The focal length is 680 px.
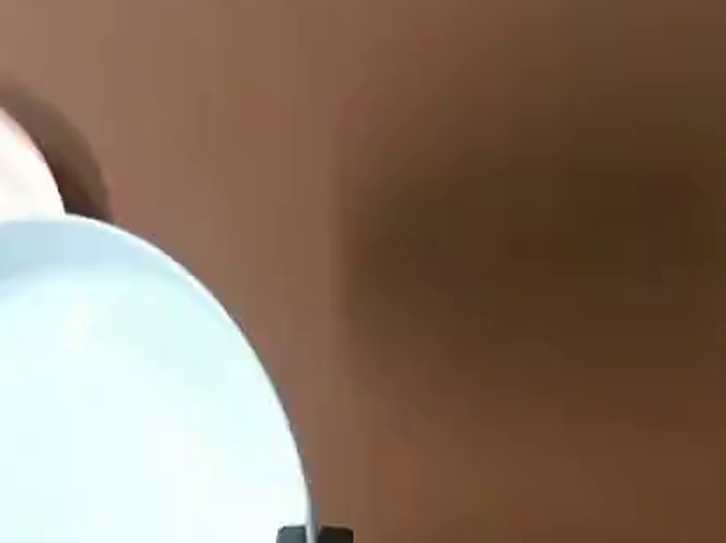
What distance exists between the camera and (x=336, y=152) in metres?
0.402

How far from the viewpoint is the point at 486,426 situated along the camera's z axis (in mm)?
410

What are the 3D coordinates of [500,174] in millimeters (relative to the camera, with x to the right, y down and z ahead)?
(81, -57, 409)

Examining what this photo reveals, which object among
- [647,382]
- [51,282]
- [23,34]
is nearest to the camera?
[51,282]

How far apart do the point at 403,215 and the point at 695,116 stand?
186mm

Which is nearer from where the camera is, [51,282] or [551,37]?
[51,282]

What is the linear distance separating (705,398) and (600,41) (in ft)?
0.745

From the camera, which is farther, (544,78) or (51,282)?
(544,78)

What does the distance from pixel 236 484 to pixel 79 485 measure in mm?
49

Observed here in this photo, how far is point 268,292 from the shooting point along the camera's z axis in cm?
39.9

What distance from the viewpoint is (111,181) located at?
0.392m

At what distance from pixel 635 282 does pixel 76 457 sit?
13.43 inches

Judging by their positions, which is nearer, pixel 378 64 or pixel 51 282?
pixel 51 282

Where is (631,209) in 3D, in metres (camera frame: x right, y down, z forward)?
(0.162, -0.037, 0.415)

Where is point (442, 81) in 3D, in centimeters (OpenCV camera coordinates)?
(4.6, -11.0, 40.6)

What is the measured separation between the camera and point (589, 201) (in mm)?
413

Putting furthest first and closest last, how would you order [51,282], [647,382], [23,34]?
[647,382] > [23,34] > [51,282]

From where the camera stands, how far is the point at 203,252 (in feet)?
1.300

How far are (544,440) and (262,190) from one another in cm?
22.7

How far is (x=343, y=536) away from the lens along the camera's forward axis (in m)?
0.141

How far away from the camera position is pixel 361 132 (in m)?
0.403

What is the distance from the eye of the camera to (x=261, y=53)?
397 millimetres

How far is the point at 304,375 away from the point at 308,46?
0.190 metres
